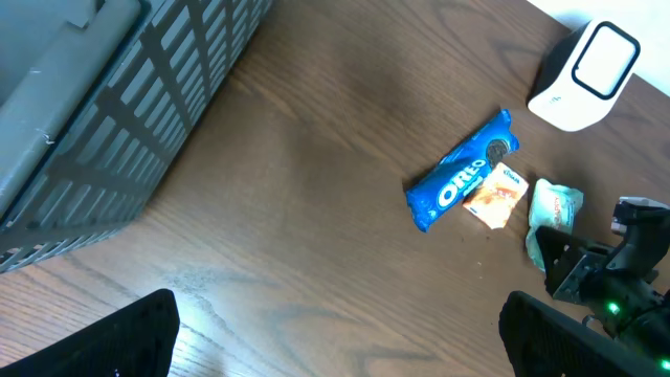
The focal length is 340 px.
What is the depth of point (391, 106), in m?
0.44
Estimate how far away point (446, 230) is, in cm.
43.6
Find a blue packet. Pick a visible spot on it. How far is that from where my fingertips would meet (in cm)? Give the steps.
Where the fingertips would meet: pixel (333, 309), depth ≈ 9.5 cm
Blue packet: pixel (466, 165), depth ≈ 41.4 cm
Forward = object depth − fingertip depth = 41.4 − 9.5 = 31.9 cm
Right of the fingertips ≈ 15.8 cm
Down from the fingertips ≈ -6.2 cm
Distance = √(forward² + right² + down²) = √(31.9² + 15.8² + (-6.2)²) = 36.1 cm
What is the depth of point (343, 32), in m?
0.44
